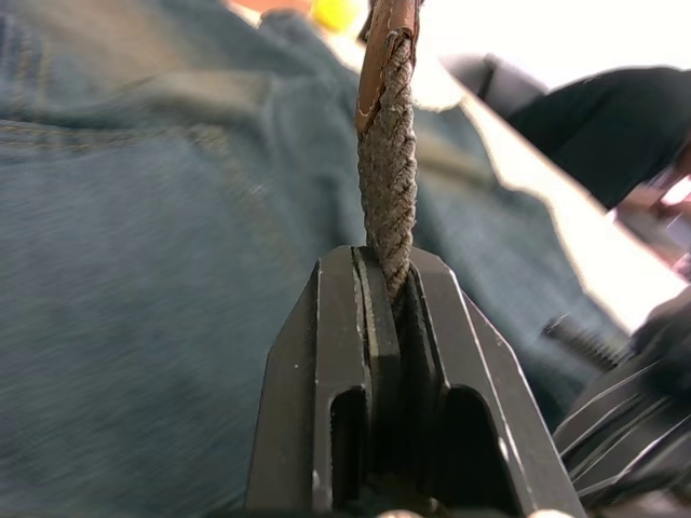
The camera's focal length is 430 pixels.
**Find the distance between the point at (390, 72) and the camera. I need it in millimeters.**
78 millimeters

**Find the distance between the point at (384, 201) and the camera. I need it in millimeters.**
78 millimeters

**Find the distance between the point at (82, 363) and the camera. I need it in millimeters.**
116 millimeters

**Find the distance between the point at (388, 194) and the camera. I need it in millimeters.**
77 millimeters

